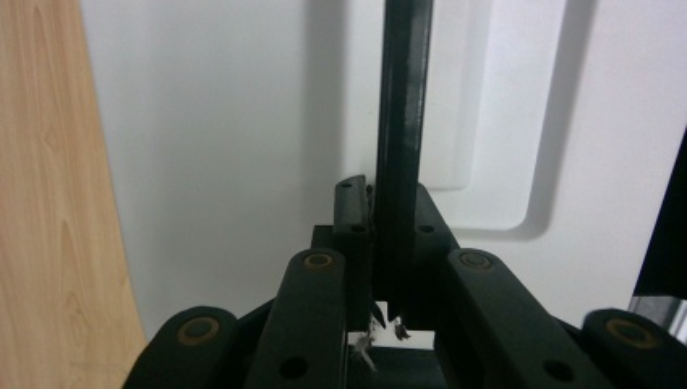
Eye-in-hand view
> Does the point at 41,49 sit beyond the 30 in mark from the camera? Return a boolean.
False
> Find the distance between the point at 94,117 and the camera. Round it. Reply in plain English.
From the lens, the point at 94,117 is about 12 in away.
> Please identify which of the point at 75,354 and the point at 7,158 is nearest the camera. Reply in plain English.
Looking at the point at 75,354 and the point at 7,158, the camera sits closer to the point at 7,158.
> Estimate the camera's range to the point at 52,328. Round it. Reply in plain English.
The camera is separated from the point at 52,328 by 14 in.
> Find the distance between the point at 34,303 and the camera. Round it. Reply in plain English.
Looking through the camera, the point at 34,303 is about 13 in away.
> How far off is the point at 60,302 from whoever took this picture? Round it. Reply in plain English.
The range from the camera to the point at 60,302 is 13 in.
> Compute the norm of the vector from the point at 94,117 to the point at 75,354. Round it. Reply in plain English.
distance from the point at 94,117 to the point at 75,354 is roughly 10 in
